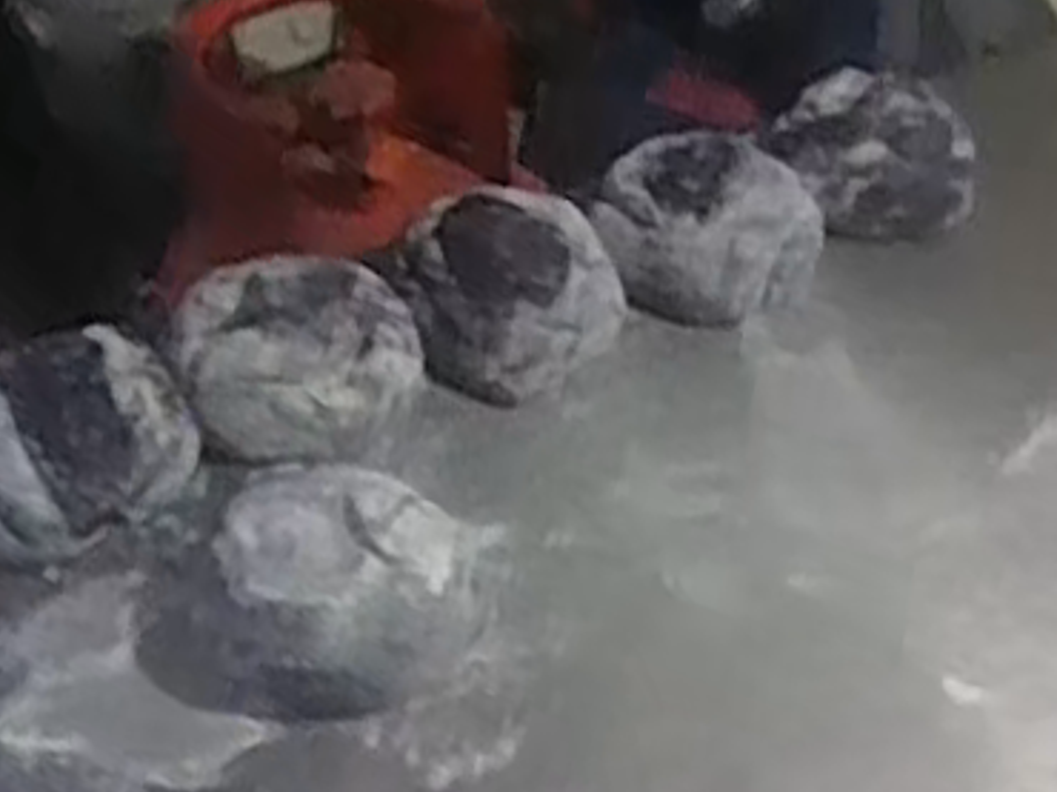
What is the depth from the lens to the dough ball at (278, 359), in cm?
89.0
